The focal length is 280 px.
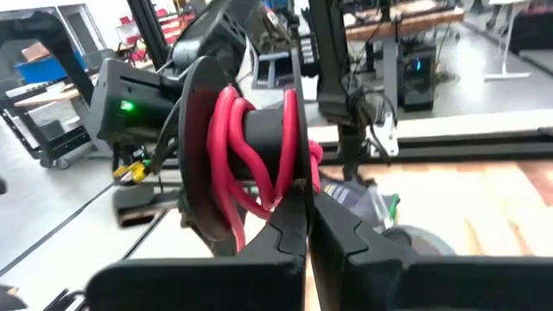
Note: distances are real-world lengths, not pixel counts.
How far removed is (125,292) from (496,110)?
2.732m

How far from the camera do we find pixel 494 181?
17.42 inches

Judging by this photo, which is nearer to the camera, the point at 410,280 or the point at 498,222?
the point at 410,280

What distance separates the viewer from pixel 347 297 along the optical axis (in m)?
0.060

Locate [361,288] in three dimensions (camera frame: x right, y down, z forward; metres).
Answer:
(0.016, 0.026, 0.052)

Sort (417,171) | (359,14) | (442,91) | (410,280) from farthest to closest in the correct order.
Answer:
1. (442,91)
2. (359,14)
3. (417,171)
4. (410,280)

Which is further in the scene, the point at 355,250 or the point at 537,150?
the point at 537,150

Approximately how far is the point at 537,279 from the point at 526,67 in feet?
11.960

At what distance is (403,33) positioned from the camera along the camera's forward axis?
1.754 m

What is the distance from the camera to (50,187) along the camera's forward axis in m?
2.706

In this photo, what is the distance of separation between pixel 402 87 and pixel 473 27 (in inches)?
127.17

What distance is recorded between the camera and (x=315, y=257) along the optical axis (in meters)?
0.085

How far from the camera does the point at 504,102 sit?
2203mm

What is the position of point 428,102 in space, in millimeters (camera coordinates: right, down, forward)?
(1305, -433, 2370)

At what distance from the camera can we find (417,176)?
1.633 ft

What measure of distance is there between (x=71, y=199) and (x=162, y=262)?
2.965 metres

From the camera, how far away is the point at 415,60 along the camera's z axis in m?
2.259
